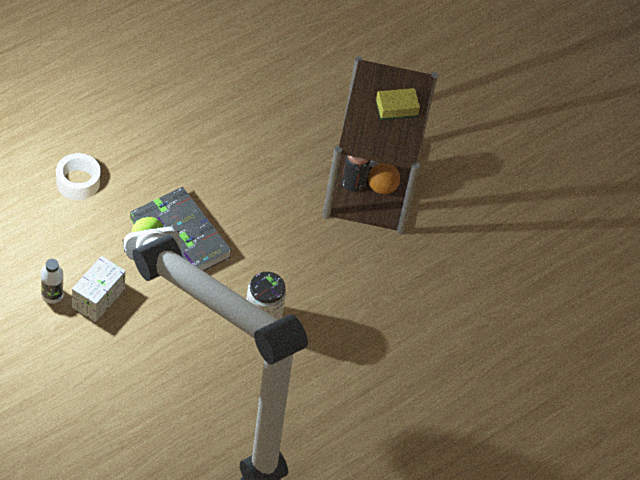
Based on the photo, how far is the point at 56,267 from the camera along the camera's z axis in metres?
4.783

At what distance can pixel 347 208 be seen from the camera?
509.5cm

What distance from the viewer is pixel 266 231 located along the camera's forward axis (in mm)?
5053

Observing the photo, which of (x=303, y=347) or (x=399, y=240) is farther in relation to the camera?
(x=399, y=240)

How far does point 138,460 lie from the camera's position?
4.666m

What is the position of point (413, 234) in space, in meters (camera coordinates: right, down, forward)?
(0.226, -0.013, 5.092)

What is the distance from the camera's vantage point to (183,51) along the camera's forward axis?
534.4 centimetres

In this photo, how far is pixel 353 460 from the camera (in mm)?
4720

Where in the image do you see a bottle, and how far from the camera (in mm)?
(52, 282), 4804 mm

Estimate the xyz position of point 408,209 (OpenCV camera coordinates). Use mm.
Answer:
(210, -72, 5004)

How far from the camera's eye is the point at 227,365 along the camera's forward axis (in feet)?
15.842

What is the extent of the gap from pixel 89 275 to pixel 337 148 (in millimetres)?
642

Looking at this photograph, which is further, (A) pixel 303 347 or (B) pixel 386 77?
(B) pixel 386 77

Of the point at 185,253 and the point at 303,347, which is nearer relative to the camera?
the point at 303,347

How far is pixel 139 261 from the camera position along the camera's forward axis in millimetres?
4377

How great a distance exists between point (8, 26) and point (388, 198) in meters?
1.071

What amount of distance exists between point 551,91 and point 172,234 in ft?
4.342

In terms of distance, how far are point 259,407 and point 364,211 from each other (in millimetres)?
896
